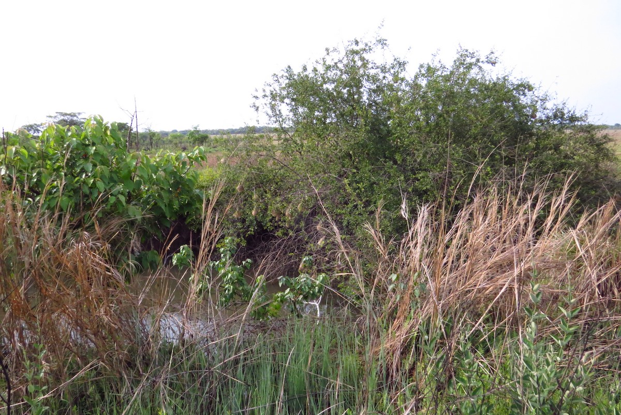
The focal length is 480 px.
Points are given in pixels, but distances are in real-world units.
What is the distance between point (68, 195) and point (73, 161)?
1.27 ft

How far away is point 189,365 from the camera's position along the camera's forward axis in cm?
279

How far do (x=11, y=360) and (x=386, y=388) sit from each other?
198 centimetres

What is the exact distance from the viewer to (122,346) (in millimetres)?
2768

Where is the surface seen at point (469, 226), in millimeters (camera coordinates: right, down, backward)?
(1251, 147, -3762)

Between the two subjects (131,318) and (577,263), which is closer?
(131,318)

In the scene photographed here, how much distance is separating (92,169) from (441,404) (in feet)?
14.7

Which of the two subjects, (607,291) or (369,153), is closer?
(607,291)

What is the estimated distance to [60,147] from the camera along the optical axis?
17.3ft

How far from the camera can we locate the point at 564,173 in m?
6.89

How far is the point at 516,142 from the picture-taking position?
7234 millimetres

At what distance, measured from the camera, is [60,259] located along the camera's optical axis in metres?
2.55

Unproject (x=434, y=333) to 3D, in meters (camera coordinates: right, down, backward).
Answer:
(0.62, 0.63, -2.39)

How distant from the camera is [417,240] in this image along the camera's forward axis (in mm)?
3062

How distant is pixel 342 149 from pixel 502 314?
3798 millimetres

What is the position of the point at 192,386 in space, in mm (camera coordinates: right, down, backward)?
(-650, 982, -2623)

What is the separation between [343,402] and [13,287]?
1.79m

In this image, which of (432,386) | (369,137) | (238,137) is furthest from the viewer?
(238,137)

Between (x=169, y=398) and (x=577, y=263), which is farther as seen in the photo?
(x=577, y=263)

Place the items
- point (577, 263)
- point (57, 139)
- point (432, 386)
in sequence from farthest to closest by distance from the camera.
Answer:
point (57, 139), point (577, 263), point (432, 386)

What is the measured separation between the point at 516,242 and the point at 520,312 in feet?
3.02

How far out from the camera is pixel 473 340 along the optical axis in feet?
9.46

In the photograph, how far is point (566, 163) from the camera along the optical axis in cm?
697
